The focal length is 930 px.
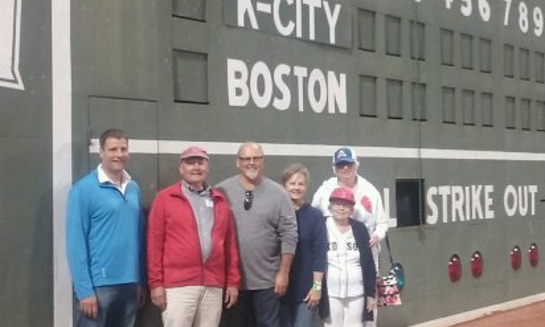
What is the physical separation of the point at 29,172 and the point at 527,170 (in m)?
6.45

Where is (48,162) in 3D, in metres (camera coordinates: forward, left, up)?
(5.22, 1.23, 0.01)

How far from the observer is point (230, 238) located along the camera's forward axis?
18.7 ft

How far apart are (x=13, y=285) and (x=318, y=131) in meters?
2.96

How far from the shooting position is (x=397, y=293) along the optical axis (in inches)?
258

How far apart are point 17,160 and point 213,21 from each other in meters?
1.84

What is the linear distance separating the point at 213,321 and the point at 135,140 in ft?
3.91

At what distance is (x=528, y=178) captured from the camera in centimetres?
1012

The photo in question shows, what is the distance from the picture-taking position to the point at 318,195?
652cm

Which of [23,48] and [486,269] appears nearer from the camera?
[23,48]

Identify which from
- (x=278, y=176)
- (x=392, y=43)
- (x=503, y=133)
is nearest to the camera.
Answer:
(x=278, y=176)

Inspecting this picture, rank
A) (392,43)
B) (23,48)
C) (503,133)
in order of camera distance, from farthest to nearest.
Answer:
1. (503,133)
2. (392,43)
3. (23,48)

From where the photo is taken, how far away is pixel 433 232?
855 centimetres

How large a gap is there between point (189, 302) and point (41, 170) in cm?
111

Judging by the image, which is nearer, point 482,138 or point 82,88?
point 82,88

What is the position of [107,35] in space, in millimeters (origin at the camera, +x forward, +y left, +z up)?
(5607, 980, 767)

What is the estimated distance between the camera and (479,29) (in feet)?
31.0

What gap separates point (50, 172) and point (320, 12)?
291cm

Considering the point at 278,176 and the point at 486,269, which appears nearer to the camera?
the point at 278,176

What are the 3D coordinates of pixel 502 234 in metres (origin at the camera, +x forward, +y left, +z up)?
(9.62, -2.39, -0.74)

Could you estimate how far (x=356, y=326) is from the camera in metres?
6.14

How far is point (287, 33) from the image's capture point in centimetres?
698

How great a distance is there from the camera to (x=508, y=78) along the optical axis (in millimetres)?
9898
